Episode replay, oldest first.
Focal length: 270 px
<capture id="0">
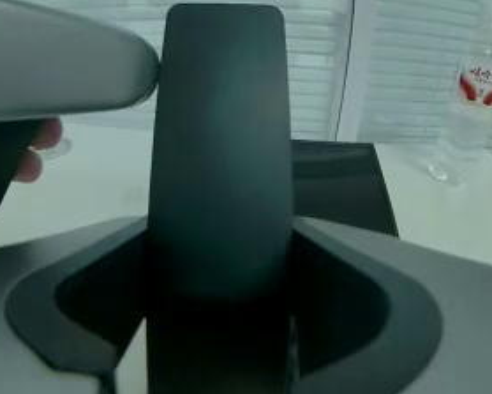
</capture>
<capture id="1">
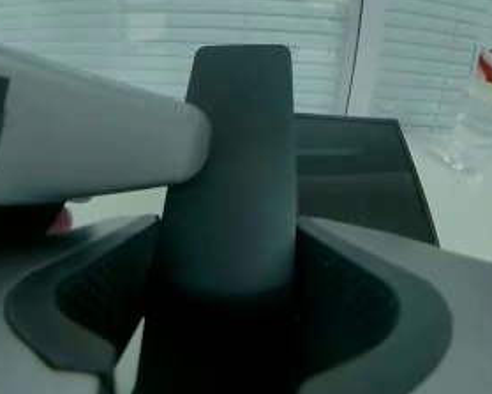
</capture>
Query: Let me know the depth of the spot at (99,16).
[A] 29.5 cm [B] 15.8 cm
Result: A
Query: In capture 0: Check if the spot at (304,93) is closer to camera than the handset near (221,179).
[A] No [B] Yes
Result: A
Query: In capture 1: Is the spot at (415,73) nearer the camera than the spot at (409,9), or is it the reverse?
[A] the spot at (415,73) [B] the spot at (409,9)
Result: B
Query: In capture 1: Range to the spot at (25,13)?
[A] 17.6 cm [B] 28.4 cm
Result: B
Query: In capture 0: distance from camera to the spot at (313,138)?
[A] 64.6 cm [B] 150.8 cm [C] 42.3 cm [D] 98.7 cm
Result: C
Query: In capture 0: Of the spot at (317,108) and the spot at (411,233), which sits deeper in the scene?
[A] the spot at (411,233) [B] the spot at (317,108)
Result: B
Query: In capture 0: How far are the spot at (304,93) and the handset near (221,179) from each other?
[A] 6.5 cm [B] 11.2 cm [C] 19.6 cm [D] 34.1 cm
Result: D
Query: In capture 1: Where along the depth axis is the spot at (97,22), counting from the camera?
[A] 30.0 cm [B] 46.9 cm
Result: A
